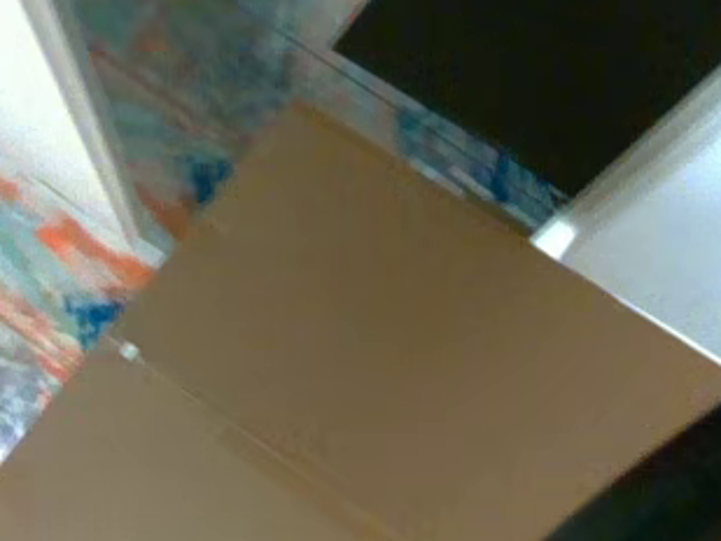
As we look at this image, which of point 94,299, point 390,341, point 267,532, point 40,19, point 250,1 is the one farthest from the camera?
point 250,1

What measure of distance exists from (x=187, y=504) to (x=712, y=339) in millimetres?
670

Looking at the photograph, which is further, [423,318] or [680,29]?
[423,318]

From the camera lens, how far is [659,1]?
0.802 m

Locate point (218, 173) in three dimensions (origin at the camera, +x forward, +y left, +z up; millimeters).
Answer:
(2461, 465, 311)

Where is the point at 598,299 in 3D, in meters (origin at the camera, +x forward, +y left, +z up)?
(1.001, -0.305, -0.039)

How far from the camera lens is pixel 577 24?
2.851 ft

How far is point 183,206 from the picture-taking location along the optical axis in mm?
2406

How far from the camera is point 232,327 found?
2.987ft

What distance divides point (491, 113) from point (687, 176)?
0.293m

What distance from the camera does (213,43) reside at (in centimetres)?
261.2

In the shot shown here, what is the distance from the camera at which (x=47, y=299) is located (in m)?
2.354

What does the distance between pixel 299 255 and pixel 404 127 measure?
1722mm

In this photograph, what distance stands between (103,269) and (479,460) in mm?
1818

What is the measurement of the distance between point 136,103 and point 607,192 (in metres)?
1.976

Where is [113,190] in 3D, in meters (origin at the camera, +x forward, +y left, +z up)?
(2.067, 0.685, 0.221)

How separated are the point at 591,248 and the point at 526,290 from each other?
95 millimetres

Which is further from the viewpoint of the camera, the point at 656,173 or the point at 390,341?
the point at 390,341

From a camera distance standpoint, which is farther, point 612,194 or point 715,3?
point 612,194

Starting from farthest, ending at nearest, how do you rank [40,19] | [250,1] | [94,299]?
[250,1] → [94,299] → [40,19]

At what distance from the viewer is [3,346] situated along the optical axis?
7.466 ft

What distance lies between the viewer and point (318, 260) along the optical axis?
959 millimetres

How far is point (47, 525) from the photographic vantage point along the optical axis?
798 millimetres
